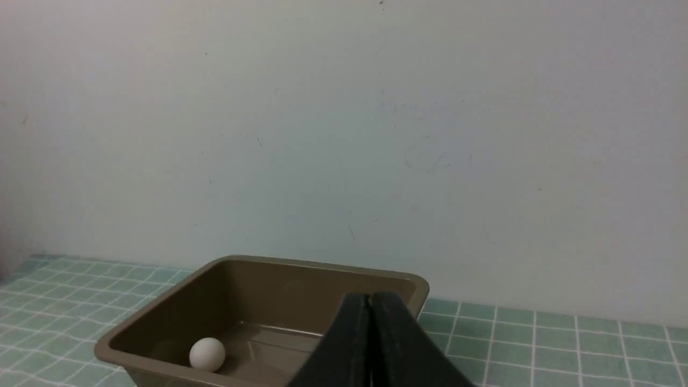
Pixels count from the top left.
Estimate depth: the spot at pixel column 35, row 163.
Answer:
about 86.1 centimetres
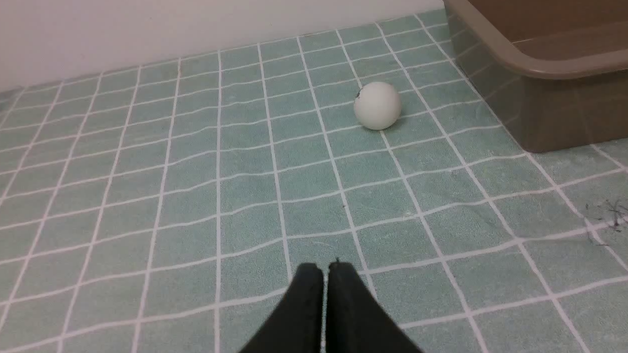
Estimate depth: the spot at pixel column 185, row 22.
Answer:
about 53.7 centimetres
